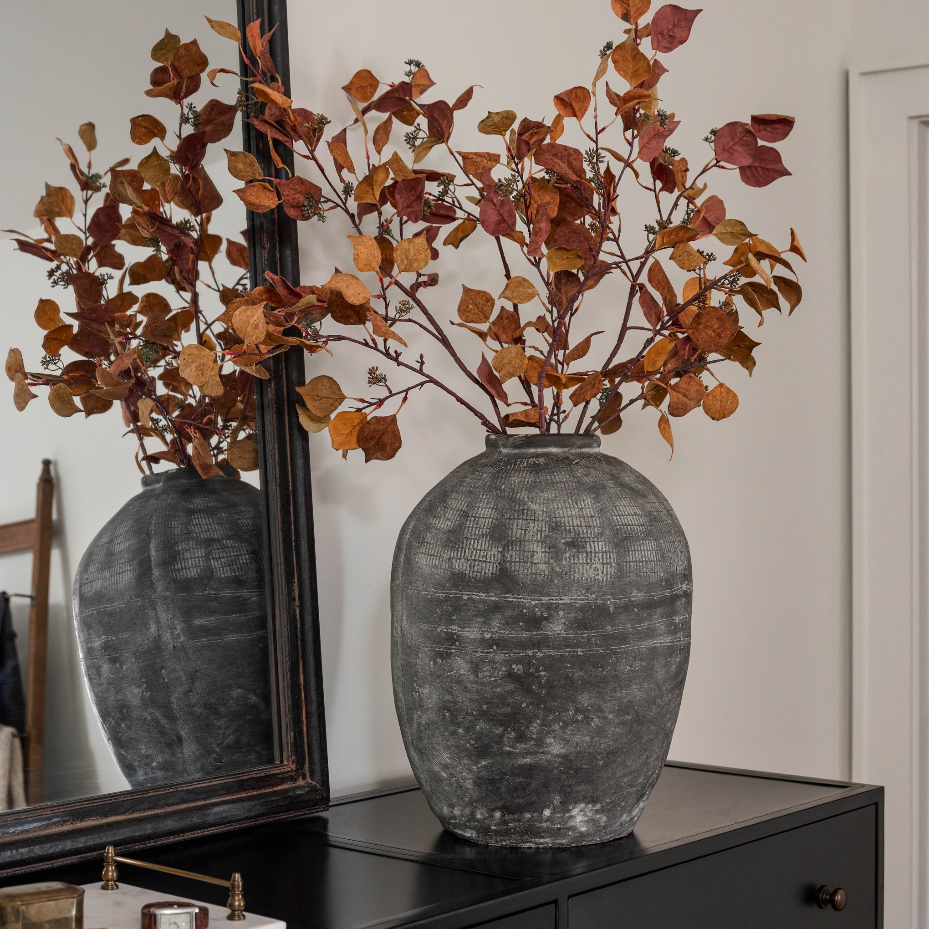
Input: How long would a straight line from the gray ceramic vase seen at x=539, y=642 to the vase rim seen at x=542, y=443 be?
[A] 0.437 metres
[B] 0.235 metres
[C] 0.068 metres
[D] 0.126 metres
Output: [B]
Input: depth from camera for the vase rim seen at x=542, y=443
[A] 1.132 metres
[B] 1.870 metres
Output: [B]
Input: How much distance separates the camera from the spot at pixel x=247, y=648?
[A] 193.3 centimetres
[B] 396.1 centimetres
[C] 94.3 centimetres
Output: [A]
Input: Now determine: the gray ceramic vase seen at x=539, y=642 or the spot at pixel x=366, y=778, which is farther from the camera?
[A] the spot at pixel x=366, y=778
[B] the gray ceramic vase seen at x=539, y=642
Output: [A]
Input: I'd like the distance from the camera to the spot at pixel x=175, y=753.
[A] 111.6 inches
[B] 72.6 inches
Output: [B]
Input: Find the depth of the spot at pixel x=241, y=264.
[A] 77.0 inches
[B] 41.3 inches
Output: [A]
